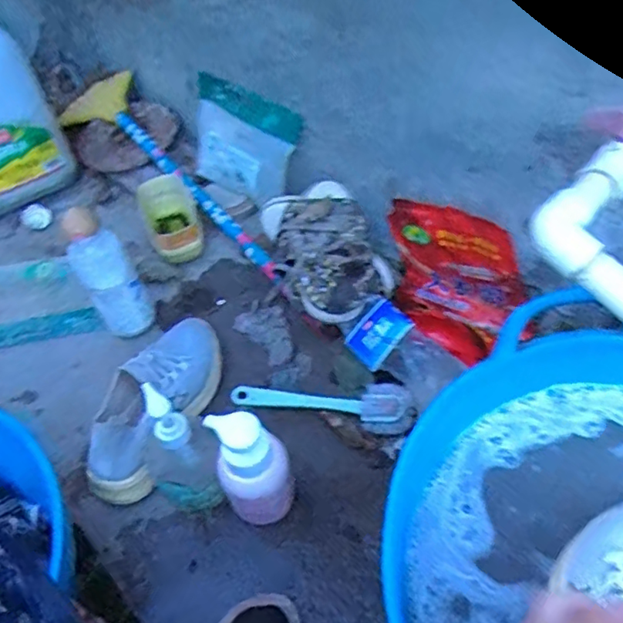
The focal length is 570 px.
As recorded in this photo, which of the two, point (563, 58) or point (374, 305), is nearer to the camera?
point (563, 58)

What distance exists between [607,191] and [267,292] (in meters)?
0.478

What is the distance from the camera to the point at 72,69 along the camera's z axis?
135.7 centimetres

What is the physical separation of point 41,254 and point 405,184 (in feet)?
1.896

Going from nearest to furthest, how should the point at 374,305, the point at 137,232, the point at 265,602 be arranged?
the point at 265,602 < the point at 374,305 < the point at 137,232

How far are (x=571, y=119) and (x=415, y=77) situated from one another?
0.185 m

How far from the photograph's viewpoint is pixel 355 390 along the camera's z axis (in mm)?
681

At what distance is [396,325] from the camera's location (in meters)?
0.661

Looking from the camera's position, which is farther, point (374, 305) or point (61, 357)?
point (61, 357)

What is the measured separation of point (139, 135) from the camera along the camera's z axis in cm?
100.9

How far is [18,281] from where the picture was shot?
87.3cm

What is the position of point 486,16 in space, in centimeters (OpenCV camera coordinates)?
(16.0, -27.1, 52.0)

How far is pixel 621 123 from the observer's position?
39.1 cm

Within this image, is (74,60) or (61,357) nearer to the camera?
(61,357)

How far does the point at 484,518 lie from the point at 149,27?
3.280ft

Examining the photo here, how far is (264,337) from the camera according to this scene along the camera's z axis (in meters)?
0.737

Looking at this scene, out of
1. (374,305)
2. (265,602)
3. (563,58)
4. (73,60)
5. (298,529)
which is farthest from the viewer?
(73,60)

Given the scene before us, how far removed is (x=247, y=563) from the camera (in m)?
0.568

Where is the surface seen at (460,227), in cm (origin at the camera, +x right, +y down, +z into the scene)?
(17.5, -9.8, 66.5)

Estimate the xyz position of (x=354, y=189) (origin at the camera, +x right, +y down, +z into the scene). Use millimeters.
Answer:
(58, -165, 766)

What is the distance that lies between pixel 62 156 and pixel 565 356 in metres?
0.853

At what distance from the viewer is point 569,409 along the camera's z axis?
0.523 meters

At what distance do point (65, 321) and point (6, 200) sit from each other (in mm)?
280
